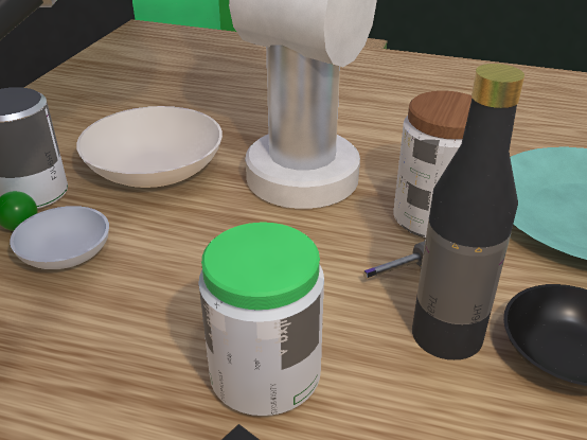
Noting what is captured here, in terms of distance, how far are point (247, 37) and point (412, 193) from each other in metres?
0.222

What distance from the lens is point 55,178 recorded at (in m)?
0.676

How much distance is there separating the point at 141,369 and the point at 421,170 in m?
0.304

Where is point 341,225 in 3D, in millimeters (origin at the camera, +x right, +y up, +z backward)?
(50, -5, -657)

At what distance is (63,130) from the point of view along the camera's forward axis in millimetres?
825

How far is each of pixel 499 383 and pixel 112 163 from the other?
1.605 feet

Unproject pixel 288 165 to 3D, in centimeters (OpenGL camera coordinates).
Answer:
(-0.5, 5.8, -68.0)

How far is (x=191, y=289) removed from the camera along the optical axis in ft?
1.890

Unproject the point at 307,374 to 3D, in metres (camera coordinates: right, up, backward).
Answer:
(0.010, -0.111, -0.452)

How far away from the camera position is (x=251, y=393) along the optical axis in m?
0.443

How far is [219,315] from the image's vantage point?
1.346 feet

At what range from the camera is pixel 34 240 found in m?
0.623

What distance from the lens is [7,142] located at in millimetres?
626

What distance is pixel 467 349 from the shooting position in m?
0.500

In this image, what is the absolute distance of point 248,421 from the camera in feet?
1.507
